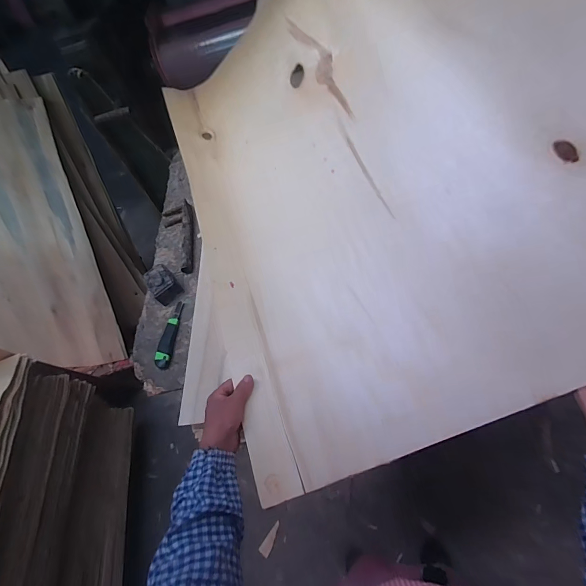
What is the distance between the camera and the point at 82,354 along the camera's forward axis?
1.555 meters

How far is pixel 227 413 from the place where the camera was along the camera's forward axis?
52.3cm

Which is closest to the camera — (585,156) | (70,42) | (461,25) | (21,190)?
(585,156)

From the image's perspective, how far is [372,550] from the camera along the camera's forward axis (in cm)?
114.9

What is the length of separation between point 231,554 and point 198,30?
1.585m

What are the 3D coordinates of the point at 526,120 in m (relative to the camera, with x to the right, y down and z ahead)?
(0.367, -0.272, 0.523)

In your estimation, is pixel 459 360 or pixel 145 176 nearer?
pixel 459 360

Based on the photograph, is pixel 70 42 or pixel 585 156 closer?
pixel 585 156

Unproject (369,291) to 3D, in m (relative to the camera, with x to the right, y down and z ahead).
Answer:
(0.144, -0.003, 0.626)

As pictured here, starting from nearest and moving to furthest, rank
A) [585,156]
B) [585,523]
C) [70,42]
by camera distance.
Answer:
[585,523]
[585,156]
[70,42]

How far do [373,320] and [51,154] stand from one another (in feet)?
5.032

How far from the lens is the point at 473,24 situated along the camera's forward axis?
0.549m

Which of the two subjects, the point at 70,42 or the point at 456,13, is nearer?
the point at 456,13

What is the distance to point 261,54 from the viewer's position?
37.32 inches

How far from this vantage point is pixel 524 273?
49.6 cm

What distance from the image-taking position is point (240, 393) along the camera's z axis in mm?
552

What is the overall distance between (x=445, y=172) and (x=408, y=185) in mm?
67

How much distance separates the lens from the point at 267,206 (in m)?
0.756

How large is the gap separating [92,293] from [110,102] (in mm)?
783

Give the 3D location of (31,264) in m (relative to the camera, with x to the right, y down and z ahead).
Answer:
(-1.120, -0.122, 1.423)

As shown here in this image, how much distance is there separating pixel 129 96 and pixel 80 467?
1316 mm

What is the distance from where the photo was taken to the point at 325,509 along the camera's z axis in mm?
1231

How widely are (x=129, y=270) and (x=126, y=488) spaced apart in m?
0.975
